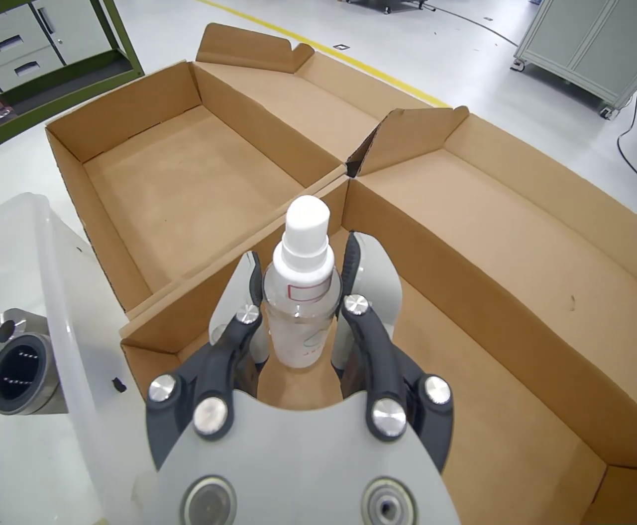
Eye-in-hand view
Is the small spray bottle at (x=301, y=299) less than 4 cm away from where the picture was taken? no
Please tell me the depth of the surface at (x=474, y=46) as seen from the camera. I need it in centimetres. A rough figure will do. about 196 cm
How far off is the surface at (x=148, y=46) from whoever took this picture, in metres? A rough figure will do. about 2.02 m
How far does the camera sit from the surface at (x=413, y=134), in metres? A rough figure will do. about 0.24 m
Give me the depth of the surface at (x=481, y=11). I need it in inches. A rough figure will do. about 99 in
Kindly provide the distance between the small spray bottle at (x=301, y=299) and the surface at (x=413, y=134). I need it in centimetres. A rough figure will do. about 22 cm
